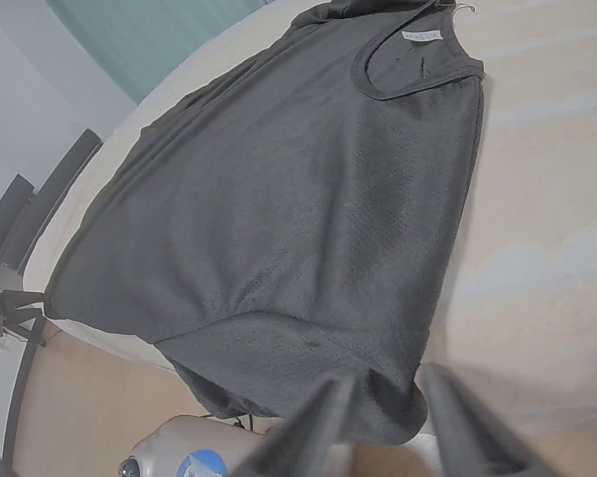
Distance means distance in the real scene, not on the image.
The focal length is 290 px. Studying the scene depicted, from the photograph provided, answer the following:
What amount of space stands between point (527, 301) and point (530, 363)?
0.022 m

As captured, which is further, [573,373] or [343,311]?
[343,311]

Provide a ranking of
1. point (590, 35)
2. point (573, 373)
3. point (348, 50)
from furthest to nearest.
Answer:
point (348, 50) → point (590, 35) → point (573, 373)

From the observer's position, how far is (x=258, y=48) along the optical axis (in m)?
0.500

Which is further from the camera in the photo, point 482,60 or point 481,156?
point 482,60

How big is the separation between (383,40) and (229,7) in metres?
1.799

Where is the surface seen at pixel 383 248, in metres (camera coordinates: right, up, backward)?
(0.040, -0.005, -0.138)

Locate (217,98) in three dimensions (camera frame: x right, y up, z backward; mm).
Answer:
(-103, 162, -336)

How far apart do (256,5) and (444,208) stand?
6.269ft

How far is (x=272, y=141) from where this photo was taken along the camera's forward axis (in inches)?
10.40

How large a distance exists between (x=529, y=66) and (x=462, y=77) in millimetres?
43

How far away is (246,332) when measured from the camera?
16.9cm

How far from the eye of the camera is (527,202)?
87mm

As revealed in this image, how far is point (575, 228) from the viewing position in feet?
0.233

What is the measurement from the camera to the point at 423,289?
0.115 metres

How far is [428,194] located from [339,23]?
0.303 m

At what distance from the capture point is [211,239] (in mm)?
207

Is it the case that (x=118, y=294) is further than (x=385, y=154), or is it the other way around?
(x=118, y=294)

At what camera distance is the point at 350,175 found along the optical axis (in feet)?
0.470

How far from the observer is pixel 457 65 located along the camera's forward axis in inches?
6.00

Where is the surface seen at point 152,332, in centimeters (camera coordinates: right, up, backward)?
(-12.1, -7.6, -23.6)

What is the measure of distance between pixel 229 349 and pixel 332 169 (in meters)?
0.125

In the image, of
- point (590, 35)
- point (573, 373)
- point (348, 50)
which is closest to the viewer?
point (573, 373)
